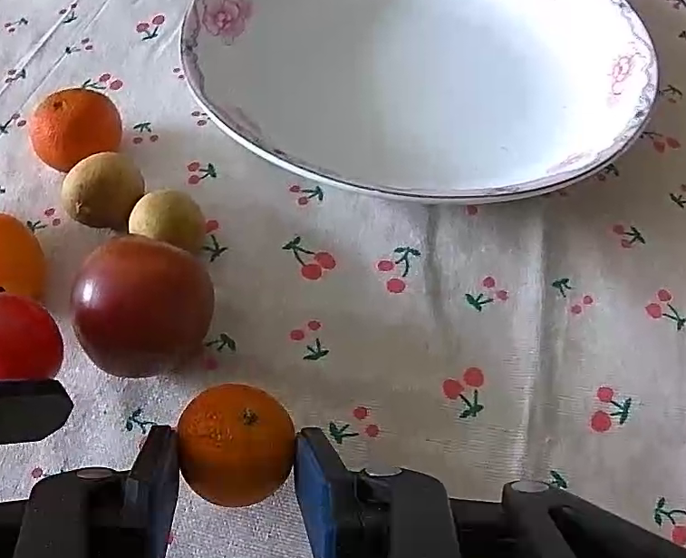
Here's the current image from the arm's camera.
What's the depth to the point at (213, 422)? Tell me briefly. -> Estimated at 13.1 cm.
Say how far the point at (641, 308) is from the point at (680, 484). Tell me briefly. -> Estimated: 6.0 cm.
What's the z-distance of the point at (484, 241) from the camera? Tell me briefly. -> It's 22.6 cm away.
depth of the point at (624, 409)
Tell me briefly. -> That's 19.1 cm.
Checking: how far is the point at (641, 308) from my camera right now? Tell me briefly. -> Looks like 20.9 cm.
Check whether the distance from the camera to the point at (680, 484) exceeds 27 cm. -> No.
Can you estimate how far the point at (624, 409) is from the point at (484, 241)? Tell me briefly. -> About 7.3 cm.
